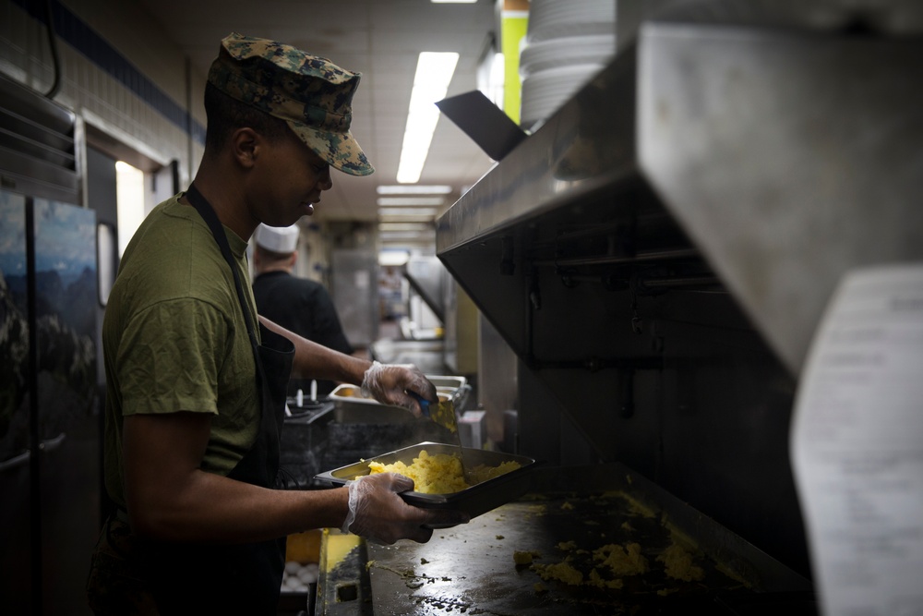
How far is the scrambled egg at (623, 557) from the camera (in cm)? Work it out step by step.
Edge pixels: (594, 560), (644, 556)
Real size ≈ 12.3 cm
Size in the image = √((644 - 594)² + (560 - 556)²) = 50 px
Focal length ≈ 660 px
Distance = focal length × real size / size in the image = 660 × 12.3 / 50 = 162.4 cm
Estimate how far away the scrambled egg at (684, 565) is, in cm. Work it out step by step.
Edge pixels: (671, 544), (698, 581)
Real size ≈ 10.7 cm
Size in the image = √((698 - 671)² + (581 - 544)²) = 46 px
Distance = focal length × real size / size in the image = 660 × 10.7 / 46 = 153.5 cm
